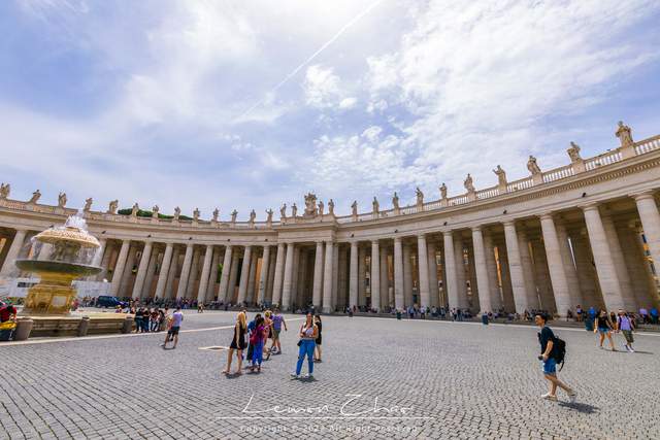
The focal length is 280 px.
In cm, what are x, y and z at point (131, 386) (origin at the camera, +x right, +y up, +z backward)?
(-415, -349, -581)

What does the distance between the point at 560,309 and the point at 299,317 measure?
865 inches

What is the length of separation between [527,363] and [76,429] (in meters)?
11.0

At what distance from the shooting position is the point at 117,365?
24.5 ft

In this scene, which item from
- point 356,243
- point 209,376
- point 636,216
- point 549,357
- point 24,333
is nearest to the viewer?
point 549,357

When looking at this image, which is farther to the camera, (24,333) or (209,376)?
(24,333)

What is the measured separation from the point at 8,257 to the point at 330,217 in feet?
134

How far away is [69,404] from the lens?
4.75 metres

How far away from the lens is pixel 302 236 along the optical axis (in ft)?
125

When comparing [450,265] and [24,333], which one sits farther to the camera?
[450,265]

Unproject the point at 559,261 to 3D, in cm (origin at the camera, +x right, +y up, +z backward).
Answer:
(1861, -335, -2256)

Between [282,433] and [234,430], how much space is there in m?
0.71

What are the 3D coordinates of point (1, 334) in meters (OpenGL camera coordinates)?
(-11.19, -3.90, -9.48)

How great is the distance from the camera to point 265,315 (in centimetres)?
933

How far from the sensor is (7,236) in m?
38.8

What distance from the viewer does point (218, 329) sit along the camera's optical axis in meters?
16.1

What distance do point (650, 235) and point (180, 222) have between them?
2010 inches

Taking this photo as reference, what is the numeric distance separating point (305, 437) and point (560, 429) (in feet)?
12.8

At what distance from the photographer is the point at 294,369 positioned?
25.8 ft

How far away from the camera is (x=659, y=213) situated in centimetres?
2025

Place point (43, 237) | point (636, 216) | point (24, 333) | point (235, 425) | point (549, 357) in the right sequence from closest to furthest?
point (235, 425) < point (549, 357) < point (24, 333) < point (43, 237) < point (636, 216)

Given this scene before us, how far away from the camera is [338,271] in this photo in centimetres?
3919
